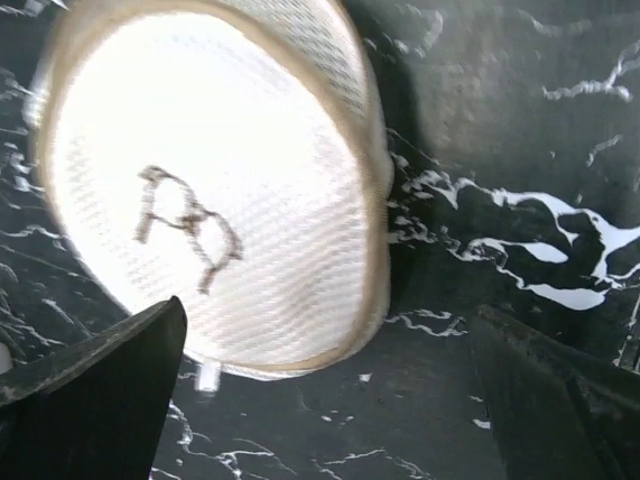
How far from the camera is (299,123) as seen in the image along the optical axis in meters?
0.15

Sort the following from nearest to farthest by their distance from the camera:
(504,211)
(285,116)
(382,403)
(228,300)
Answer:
(285,116), (504,211), (228,300), (382,403)

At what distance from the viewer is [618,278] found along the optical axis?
165 millimetres

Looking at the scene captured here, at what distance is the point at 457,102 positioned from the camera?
17.7 cm

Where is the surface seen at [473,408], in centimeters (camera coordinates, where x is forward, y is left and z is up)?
(20.1, -6.5, -7.1)

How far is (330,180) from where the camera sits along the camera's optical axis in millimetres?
157

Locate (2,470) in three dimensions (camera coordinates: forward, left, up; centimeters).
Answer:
(6.9, 4.6, -3.3)

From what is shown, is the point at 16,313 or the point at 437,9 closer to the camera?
the point at 437,9

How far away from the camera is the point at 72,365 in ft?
0.31

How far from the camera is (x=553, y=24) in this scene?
15.8 centimetres

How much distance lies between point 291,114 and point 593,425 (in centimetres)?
11.7

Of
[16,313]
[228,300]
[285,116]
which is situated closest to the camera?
[285,116]

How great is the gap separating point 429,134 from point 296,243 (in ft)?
0.22

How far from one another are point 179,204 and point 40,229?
0.16m

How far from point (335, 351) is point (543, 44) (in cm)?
13.0

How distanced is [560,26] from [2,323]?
0.39 metres

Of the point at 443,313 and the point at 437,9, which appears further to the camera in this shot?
the point at 443,313

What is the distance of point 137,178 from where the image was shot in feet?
0.66

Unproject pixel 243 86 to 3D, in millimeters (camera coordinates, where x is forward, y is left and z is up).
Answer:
(161, 25, 50)

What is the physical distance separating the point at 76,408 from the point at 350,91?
0.12m

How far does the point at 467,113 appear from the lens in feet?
0.58

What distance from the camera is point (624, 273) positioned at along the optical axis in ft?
0.54
